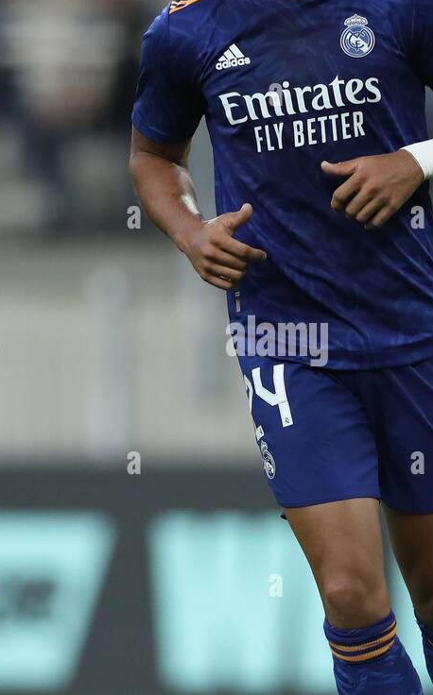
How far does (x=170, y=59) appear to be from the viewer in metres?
6.20

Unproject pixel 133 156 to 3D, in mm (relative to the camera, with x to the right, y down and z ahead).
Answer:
(-240, -557, 6449)

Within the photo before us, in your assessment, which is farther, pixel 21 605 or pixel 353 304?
pixel 21 605

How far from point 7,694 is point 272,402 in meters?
6.54

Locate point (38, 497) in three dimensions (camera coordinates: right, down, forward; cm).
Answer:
(-99, 84, 1236)

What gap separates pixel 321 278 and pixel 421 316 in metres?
0.30

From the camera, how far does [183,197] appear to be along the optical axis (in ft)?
20.6

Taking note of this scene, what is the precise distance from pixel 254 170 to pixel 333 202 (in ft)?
1.05

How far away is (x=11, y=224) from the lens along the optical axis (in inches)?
516

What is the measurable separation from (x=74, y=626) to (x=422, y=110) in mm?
6429

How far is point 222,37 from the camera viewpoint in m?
6.10

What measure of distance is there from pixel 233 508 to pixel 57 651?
125 centimetres

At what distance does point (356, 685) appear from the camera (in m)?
5.83

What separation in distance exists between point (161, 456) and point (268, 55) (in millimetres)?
6533

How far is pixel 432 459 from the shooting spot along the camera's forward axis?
604 cm

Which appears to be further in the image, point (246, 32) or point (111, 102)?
point (111, 102)

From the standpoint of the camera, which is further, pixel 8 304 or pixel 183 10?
pixel 8 304

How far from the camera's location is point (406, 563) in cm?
615

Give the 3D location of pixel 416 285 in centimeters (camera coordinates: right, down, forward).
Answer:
(55, -17, 609)

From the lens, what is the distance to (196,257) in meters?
5.93

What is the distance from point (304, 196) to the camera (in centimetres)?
603
